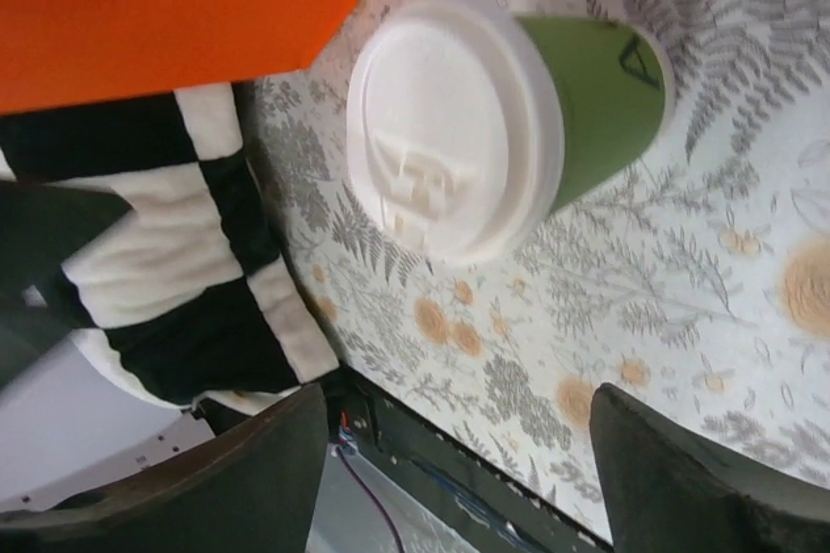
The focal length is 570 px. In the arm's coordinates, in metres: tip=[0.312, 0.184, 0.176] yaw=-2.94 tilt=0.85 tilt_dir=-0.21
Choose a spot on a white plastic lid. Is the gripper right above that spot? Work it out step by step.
White plastic lid: pixel (453, 105)
Going straight down, the gripper lands at: (741, 216)
Error right in the picture ~ -0.052 m
Error up in the picture ~ 0.057 m
Picture right, in the arm's axes = (cos(yaw), sin(yaw)) = (cos(-2.94), sin(-2.94)) = (-0.980, -0.200)
Picture up, in the arm's axes = (-sin(yaw), cos(yaw)) = (0.200, -0.980)
Move = error right * picture right + error up * picture up = -0.052 * (-0.980, -0.200) + 0.057 * (0.200, -0.980) = (0.062, -0.045) m
Goal = tip + move = (0.312, 0.184) + (0.062, -0.045) = (0.374, 0.139) m
Length of the move = sqrt(0.062**2 + (-0.045)**2) = 0.077 m
Lined up (within 0.02 m)? 0.077 >= 0.02, so no
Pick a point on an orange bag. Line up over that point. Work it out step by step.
Orange bag: pixel (1, 55)
Going straight down, the gripper lands at: (741, 216)
Error right in the picture ~ -0.287 m
Error up in the picture ~ 0.059 m
Picture right, in the arm's axes = (cos(yaw), sin(yaw)) = (cos(-2.94), sin(-2.94)) = (-0.980, -0.200)
Picture up, in the arm's axes = (-sin(yaw), cos(yaw)) = (0.200, -0.980)
Move = error right * picture right + error up * picture up = -0.287 * (-0.980, -0.200) + 0.059 * (0.200, -0.980) = (0.293, 0.000) m
Goal = tip + move = (0.312, 0.184) + (0.293, 0.000) = (0.605, 0.184) m
Length of the move = sqrt(0.293**2 + 0.000**2) = 0.293 m
Lined up already (within 0.02 m)? 0.293 >= 0.02, so no
